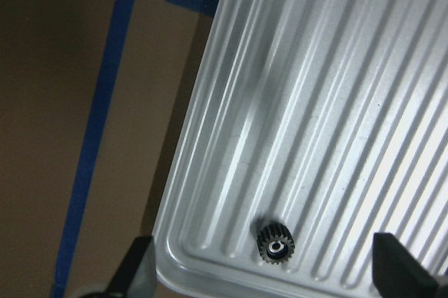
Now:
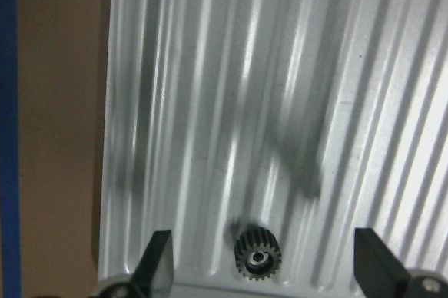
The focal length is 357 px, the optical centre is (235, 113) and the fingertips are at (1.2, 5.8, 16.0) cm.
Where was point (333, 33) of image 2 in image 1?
[362, 85]
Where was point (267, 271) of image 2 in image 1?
[282, 257]
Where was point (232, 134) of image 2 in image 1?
[273, 147]
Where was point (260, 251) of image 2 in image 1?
[279, 241]
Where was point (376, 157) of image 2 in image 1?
[377, 181]
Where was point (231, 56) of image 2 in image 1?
[284, 89]
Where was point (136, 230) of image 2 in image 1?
[181, 212]
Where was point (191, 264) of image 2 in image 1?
[220, 245]
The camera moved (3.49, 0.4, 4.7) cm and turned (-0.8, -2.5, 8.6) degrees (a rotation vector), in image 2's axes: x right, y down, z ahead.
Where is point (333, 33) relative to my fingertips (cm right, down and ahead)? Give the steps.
Match in image 1: (362, 85)
Lens distortion: small
With the camera's turn undone = (362, 85) rotated by (0.8, 2.5, -8.6) degrees = (374, 59)
Shift in x = 374 - 333 = 41 px
Pixels from centre = 374 - 235 = 139 px
Depth = (focal length · move right - pixels from centre · move ahead) / shift = (357 · 3.49 - 139 · 4.7) / 41 = (1245.93 - 653.3) / 41 = 592.63 / 41 = 14.5 cm
Right of the camera = (x - centre x) · depth / focal length = (333 - 235) · 14.5 / 357 = 4.0 cm
Down from the camera = (y - centre y) · depth / focal length = (33 - 113) · 14.5 / 357 = -3.2 cm
Offset = (right, down, depth) - fingertips = (4.0, -3.2, 14.5) - (1.2, 5.8, 16.0) = (2.8, -9.0, -1.5) cm
Is that point where the fingertips would close? no
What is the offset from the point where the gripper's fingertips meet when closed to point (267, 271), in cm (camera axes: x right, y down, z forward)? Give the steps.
Match in image 1: (282, 257)
Lens distortion: small
With the camera's turn undone = (282, 257) rotated by (0.8, 2.5, -8.6) degrees = (318, 243)
Shift in x = 318 - 267 = 51 px
Pixels from centre = 318 - 235 = 83 px
Depth = (focal length · move right - pixels from centre · move ahead) / shift = (357 · 3.49 - 83 · 4.7) / 51 = (1245.93 - 390.1) / 51 = 855.83 / 51 = 16.8 cm
Right of the camera = (x - centre x) · depth / focal length = (267 - 235) · 16.8 / 357 = 1.5 cm
Down from the camera = (y - centre y) · depth / focal length = (271 - 113) · 16.8 / 357 = 7.4 cm
Offset = (right, down, depth) - fingertips = (1.5, 7.4, 16.8) - (1.2, 5.8, 16.0) = (0.3, 1.6, 0.8) cm
Is that point where the fingertips would close? maybe
